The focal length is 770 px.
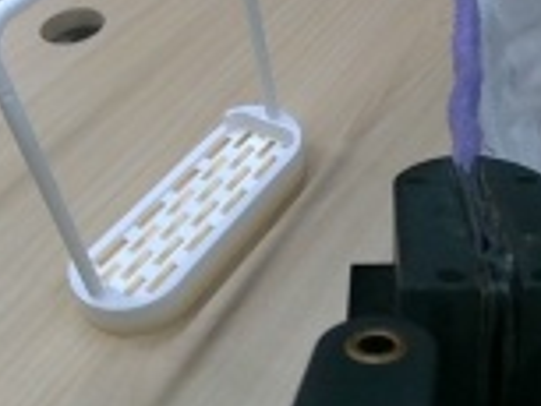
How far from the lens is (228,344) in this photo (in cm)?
41.0

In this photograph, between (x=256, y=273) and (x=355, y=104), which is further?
(x=355, y=104)

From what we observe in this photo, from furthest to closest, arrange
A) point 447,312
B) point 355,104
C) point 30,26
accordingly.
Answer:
point 30,26 → point 355,104 → point 447,312

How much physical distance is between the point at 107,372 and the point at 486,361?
35.7 centimetres

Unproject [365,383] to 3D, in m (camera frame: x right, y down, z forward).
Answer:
(0.008, 0.015, 0.063)

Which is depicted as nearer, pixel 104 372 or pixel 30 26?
pixel 104 372

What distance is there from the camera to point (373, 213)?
1.502 feet

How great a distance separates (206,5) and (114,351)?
0.32 metres

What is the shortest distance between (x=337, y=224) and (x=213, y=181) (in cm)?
8.0

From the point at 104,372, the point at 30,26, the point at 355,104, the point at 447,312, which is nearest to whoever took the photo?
the point at 447,312

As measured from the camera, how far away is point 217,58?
582 millimetres

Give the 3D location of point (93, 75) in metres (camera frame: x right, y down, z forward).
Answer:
(-0.125, -0.093, 0.583)

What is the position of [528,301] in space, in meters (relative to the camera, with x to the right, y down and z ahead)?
(0.024, 0.009, 0.070)

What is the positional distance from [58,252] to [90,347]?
73mm

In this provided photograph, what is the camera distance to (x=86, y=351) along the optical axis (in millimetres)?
420

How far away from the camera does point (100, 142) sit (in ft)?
1.74

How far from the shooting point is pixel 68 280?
423 mm

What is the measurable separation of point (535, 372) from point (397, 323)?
0.048 feet

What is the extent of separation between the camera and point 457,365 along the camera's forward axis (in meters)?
0.07

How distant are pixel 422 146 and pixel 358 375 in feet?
1.44

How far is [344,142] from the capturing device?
1.645 ft

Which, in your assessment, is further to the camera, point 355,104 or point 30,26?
point 30,26

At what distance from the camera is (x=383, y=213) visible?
45.7 cm
